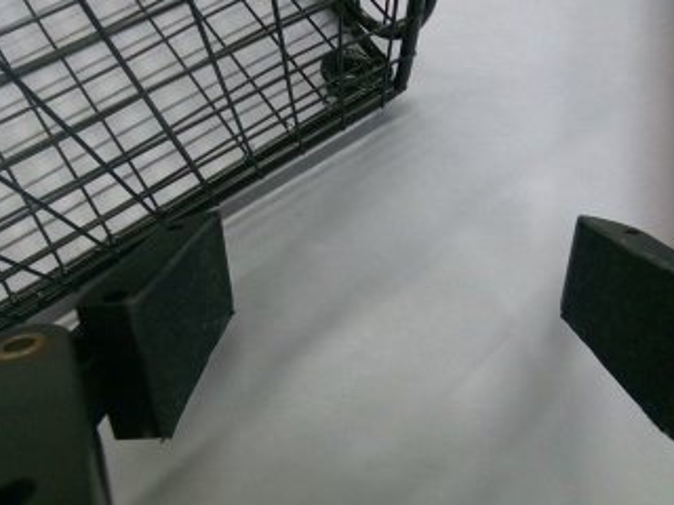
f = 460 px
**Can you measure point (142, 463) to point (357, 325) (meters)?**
0.058 metres.

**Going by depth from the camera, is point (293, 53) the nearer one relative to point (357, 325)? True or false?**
False.

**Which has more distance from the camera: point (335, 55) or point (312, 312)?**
Point (335, 55).

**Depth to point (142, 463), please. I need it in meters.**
0.107 metres.

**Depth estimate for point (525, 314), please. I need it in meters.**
0.113 metres.

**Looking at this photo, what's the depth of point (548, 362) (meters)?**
0.109 metres.

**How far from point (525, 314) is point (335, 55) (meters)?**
0.092 metres.

